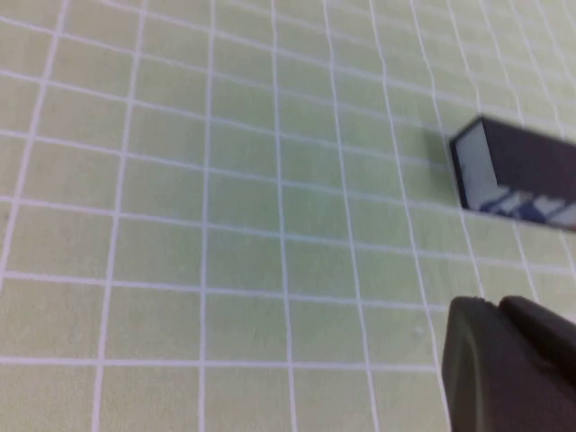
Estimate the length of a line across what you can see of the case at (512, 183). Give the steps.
Real span ≈ 6.7 cm
Opposite edges: (506, 216), (524, 129)
Span in the image = √((524 - 506)² + (216 - 129)²) = 89 px
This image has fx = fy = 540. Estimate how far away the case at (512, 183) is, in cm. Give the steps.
Depth = focal length · real span / span in the image = 540 · 6.7 / 89 = 40.7 cm
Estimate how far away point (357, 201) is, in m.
0.35
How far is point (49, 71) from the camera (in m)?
0.30
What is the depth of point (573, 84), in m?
0.53
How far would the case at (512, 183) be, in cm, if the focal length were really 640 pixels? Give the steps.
Depth = focal length · real span / span in the image = 640 · 6.7 / 89 = 48.2 cm
